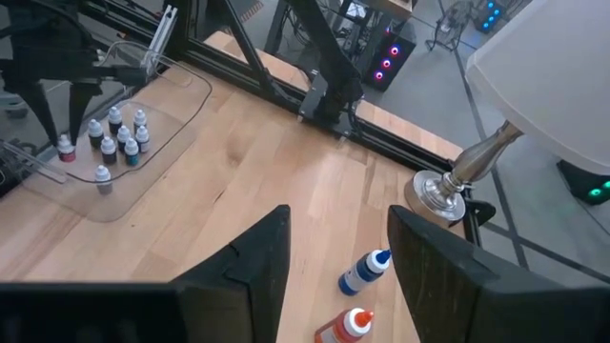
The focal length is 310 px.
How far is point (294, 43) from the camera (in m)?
2.486
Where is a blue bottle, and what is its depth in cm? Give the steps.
Location: (365, 272)
Edge pixels: (357, 262), (374, 280)
Apparent size = √((374 − 357)² + (280 − 262)²) = 25 px
Physical size ≈ 3.2 cm
Distance from the camera = focal length × physical size / apparent size = 310 × 3.2 / 25 = 39.7 cm
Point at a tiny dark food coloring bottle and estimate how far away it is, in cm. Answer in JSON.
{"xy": [102, 174], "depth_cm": 40.1}
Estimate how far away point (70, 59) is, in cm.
31.3
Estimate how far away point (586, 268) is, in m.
2.148
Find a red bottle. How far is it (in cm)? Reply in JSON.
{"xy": [344, 330], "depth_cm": 34.7}
